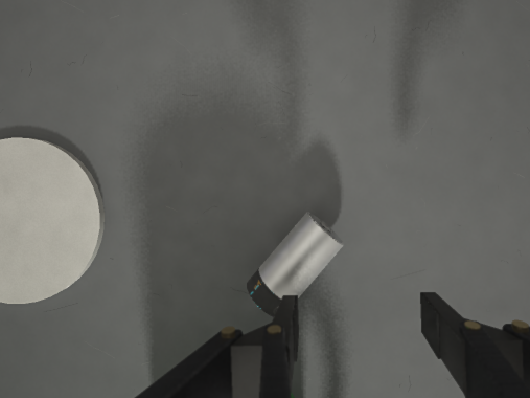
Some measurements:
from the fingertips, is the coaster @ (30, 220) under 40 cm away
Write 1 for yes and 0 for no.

1

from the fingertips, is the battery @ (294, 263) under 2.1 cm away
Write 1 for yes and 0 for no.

0

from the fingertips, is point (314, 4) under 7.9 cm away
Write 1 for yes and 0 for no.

0

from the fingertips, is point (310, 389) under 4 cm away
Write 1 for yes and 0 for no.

0

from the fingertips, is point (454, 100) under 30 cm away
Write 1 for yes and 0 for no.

1

